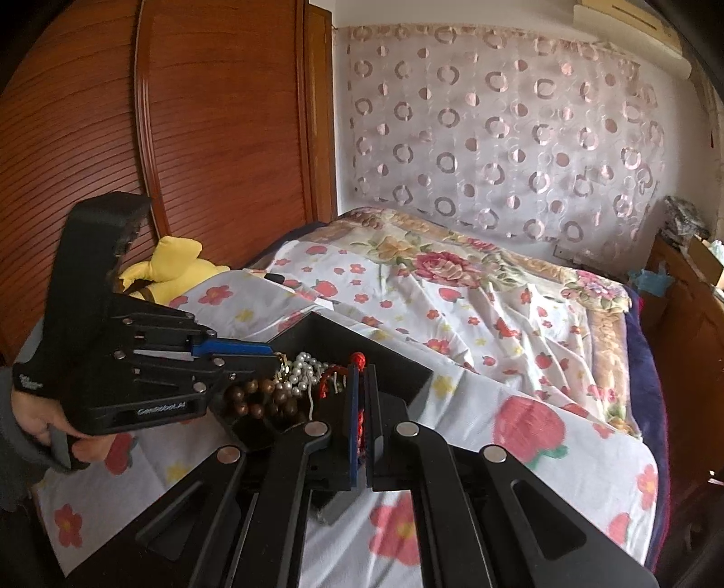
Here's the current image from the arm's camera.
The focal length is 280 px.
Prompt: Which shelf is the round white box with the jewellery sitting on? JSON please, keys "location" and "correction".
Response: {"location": "on the bed, not a shelf", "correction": "the box is black and angular, not round and white"}

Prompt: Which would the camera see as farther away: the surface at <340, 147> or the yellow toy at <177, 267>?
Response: The surface at <340, 147> sits farther back.

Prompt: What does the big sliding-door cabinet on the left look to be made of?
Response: It looks like it's made of reddish-brown wood.

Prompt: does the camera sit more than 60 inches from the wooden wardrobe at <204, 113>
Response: no

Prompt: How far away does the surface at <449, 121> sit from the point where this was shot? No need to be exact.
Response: The depth is 58 inches.

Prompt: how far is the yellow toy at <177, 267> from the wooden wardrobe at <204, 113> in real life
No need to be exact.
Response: Best guess: 21 inches.

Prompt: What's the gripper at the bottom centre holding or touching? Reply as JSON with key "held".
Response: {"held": "red cord or strand"}

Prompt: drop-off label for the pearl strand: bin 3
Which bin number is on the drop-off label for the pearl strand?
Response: The label says bin 3.

